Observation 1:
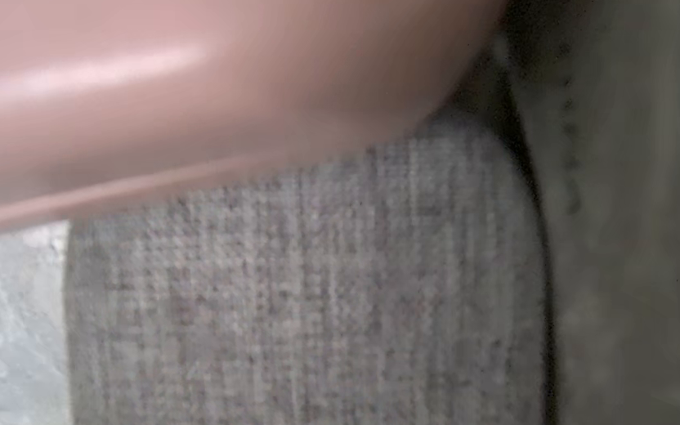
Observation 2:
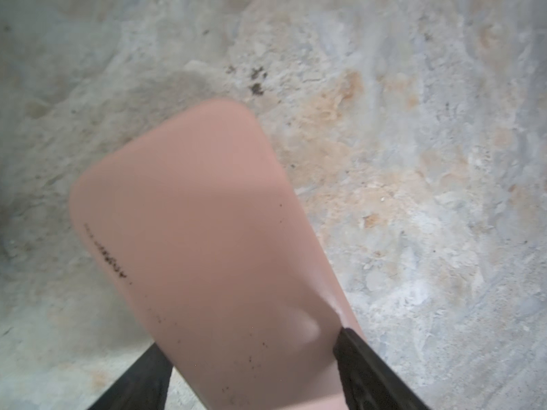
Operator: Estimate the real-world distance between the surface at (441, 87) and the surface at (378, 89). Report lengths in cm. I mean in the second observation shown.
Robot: It comes to 3.5 cm.
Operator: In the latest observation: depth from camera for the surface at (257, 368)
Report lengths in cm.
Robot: 8.0 cm.
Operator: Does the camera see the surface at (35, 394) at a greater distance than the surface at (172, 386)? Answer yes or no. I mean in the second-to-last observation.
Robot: Yes.
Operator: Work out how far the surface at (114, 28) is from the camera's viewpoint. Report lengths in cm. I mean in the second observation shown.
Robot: It's 8.6 cm away.
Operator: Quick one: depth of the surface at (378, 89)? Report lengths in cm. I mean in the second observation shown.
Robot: Maybe 11.6 cm.
